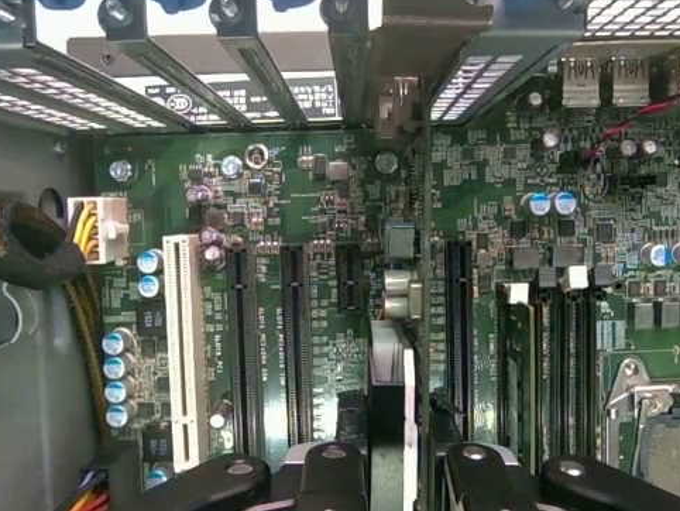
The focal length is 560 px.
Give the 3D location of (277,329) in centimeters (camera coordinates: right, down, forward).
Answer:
(-2.4, 2.8, 21.5)

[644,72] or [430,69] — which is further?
[644,72]

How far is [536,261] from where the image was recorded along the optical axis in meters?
0.206

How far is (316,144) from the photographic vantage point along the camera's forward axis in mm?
210

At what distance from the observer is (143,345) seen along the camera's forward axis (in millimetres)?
216

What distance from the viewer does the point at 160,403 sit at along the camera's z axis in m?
0.219

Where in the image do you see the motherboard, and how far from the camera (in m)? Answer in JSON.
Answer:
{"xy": [298, 259], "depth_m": 0.211}

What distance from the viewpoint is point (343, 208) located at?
0.211 m

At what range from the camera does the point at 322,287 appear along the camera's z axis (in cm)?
21.4

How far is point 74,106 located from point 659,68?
0.190 metres

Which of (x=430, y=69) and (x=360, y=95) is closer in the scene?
(x=430, y=69)

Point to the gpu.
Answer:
(392, 434)

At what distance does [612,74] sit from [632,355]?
10.7cm

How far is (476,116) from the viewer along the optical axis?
193 mm

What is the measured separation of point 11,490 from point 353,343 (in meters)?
0.119

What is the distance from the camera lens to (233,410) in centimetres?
21.7

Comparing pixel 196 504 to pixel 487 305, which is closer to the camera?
pixel 196 504

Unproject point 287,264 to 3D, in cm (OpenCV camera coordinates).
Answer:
(-2.0, 0.3, 21.2)

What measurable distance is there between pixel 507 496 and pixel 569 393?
13.8 centimetres
